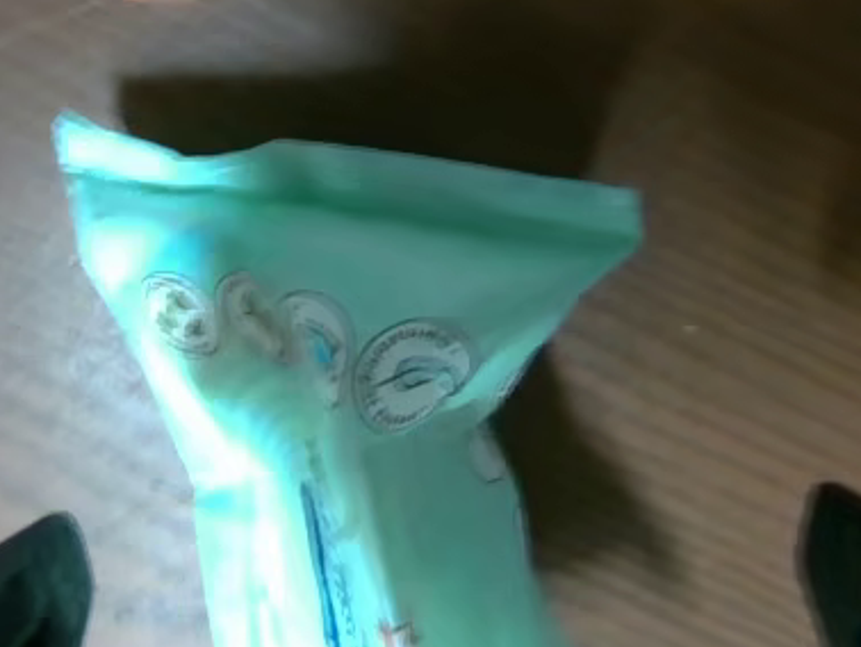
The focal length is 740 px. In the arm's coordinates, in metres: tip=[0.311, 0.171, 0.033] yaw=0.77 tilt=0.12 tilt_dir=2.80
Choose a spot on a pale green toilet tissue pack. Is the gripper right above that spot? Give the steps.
Pale green toilet tissue pack: pixel (338, 285)
Spot straight below the gripper: (427, 535)
Offset right in the picture ~ -0.013 m
Offset up in the picture ~ 0.033 m
Picture right, in the arm's axes = (cos(yaw), sin(yaw)) = (cos(0.77), sin(0.77)) = (0.718, 0.696)
Picture up, in the arm's axes = (-sin(yaw), cos(yaw)) = (-0.696, 0.718)
Move = offset right * picture right + offset up * picture up = -0.013 * (0.718, 0.696) + 0.033 * (-0.696, 0.718) = (-0.032, 0.015) m
Target = tip + move = (0.311, 0.171) + (-0.032, 0.015) = (0.279, 0.186) m
Distance to move = sqrt((-0.032)**2 + 0.015**2) = 0.035 m
Lined up (within 0.02 m)? 0.035 >= 0.02, so no
